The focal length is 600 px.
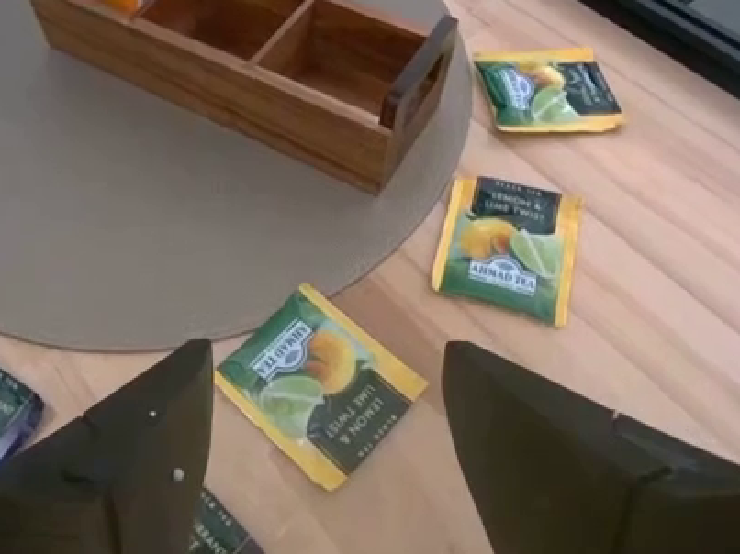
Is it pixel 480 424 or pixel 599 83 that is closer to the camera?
pixel 480 424

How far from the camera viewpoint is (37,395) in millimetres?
256

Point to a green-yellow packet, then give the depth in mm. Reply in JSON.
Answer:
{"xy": [322, 380], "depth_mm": 271}

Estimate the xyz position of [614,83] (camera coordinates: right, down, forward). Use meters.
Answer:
(0.145, -0.117, 0.380)

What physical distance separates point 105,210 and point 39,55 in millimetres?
138

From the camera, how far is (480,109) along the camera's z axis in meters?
0.362

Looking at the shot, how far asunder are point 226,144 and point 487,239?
0.153 meters

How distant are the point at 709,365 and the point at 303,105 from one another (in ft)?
0.737

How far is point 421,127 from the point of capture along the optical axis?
34.3 centimetres

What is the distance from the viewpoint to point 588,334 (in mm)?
298

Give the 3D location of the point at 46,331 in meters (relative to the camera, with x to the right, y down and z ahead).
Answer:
(-0.157, 0.027, 0.270)

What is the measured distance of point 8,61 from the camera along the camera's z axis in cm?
35.0

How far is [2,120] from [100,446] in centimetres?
34.6

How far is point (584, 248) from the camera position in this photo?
321mm

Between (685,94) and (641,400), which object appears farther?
(685,94)

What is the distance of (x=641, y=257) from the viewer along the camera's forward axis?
32.2 cm

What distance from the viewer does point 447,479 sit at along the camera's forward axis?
260 mm

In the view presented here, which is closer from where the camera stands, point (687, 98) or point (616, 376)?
point (616, 376)
